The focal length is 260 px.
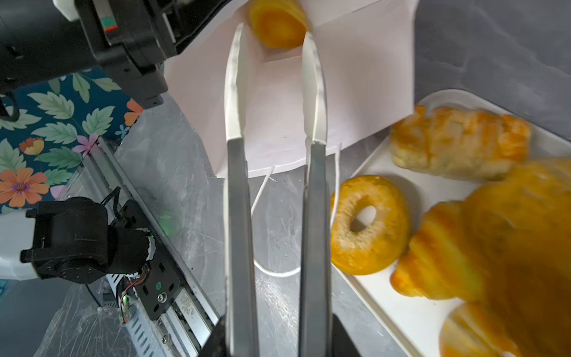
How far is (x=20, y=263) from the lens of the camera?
254 millimetres

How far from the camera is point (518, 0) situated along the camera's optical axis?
0.976 ft

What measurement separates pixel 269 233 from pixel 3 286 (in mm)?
664

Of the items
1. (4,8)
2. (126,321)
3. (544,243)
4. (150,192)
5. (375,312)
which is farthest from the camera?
(150,192)

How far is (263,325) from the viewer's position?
0.305 metres

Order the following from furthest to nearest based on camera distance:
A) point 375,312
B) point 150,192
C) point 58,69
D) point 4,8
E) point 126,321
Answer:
point 150,192, point 126,321, point 375,312, point 58,69, point 4,8

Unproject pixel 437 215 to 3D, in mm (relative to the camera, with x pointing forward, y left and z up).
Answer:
(232, -133, -30)

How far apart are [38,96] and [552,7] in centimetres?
78.0

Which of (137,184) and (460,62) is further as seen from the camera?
(137,184)

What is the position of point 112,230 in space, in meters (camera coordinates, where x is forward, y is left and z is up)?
(0.352, 0.242, -0.069)

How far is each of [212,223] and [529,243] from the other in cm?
33.6

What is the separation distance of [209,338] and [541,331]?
0.605ft

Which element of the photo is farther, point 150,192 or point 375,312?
point 150,192

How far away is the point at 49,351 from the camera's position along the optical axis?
43.2 centimetres

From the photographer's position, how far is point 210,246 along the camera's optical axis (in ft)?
1.214

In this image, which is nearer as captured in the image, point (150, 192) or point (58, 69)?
point (58, 69)

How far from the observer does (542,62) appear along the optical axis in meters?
0.271

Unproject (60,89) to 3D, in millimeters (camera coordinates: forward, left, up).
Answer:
(498, 447, 165)

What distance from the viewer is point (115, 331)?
38.7 centimetres

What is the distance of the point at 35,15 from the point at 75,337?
1.631 ft

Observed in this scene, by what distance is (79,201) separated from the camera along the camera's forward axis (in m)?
0.306

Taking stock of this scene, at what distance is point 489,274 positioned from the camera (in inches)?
6.70

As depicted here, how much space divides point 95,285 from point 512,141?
0.592 meters
